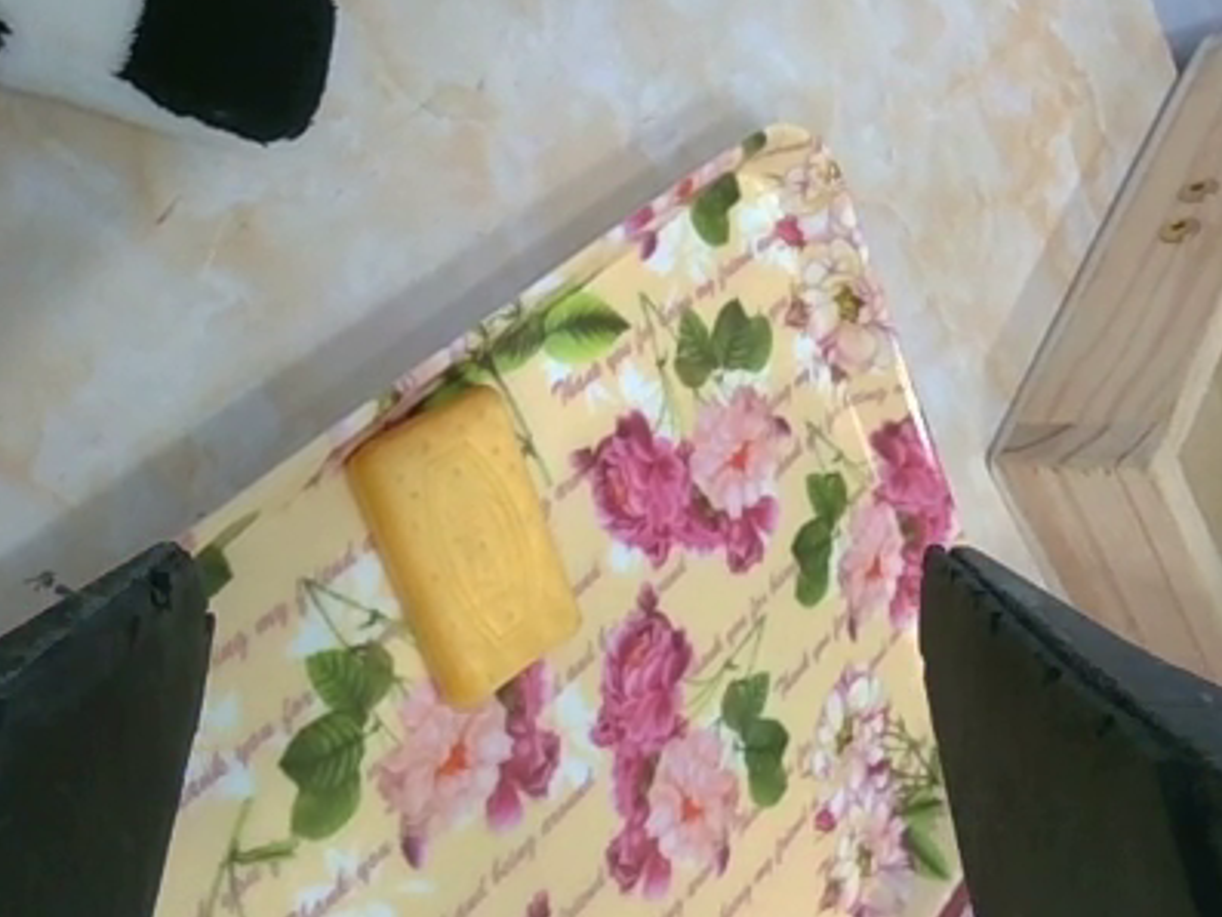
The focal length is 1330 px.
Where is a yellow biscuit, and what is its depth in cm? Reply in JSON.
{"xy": [460, 536], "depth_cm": 25.7}
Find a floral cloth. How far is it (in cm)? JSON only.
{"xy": [684, 743], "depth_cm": 31.0}
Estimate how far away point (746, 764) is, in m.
0.324
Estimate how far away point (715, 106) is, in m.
0.329
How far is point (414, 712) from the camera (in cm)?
25.8
